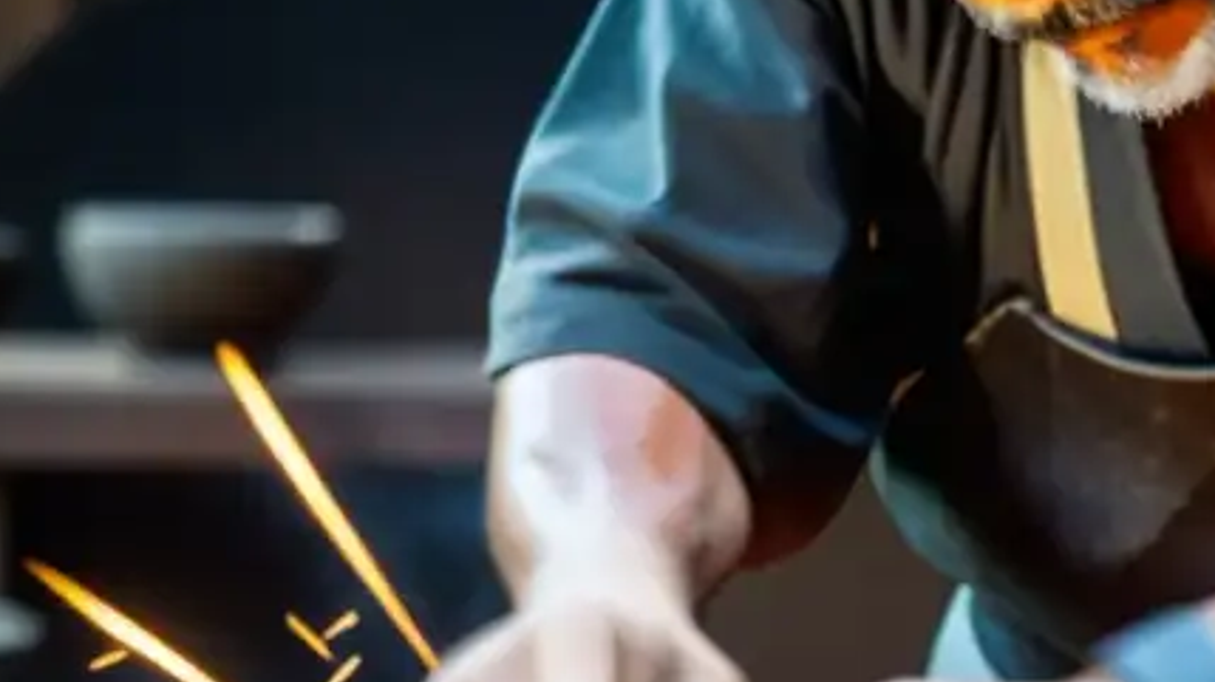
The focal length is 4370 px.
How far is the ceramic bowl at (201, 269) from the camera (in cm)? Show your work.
Edge pixels: (58, 257), (339, 257)
Real span ≈ 33.5 cm
Span in the image = 339 - 58 = 281 px
Depth = focal length · real span / span in the image = 4370 · 33.5 / 281 = 521.0 cm
